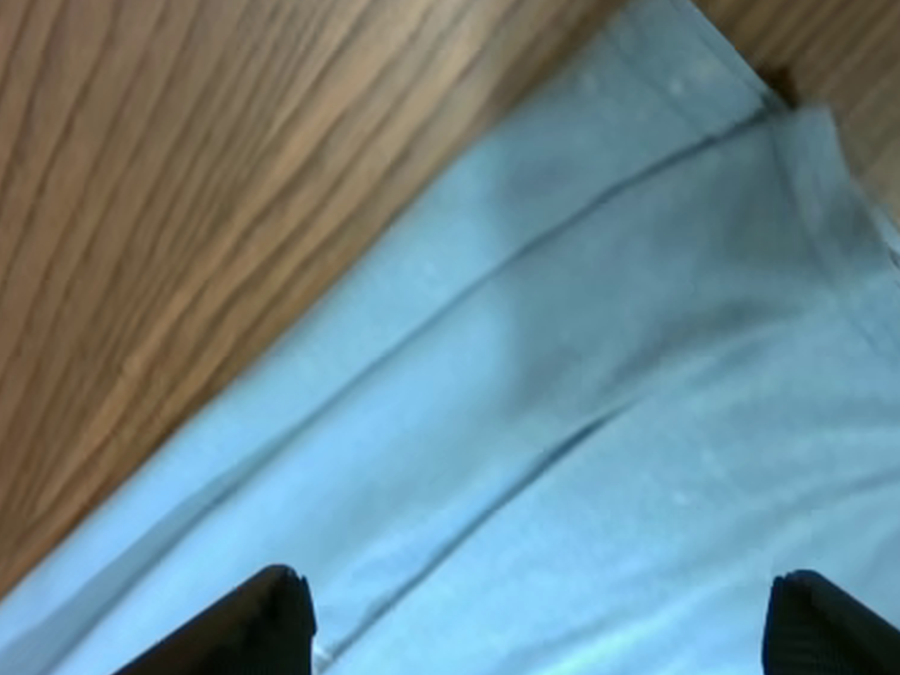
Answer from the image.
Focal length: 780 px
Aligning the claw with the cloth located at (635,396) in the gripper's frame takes 3 centimeters right and 4 centimeters down.
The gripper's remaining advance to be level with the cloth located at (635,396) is 13 centimeters.
